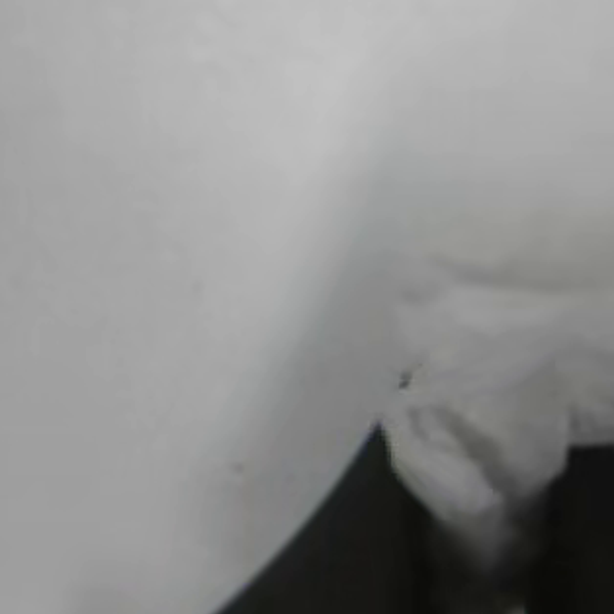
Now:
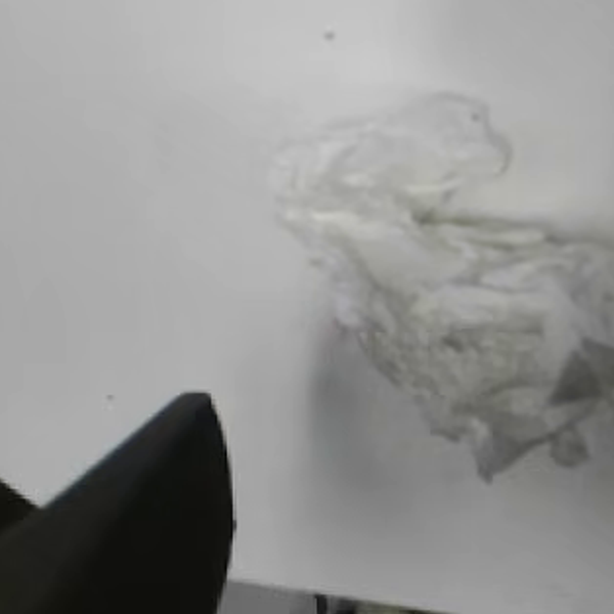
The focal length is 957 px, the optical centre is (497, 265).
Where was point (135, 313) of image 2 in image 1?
out of view
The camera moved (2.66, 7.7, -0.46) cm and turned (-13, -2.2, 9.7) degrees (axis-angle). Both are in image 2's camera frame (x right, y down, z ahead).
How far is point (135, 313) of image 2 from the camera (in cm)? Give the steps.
Match in image 1: out of view, so can't triangulate
Depth by eye ~ 17.0 cm
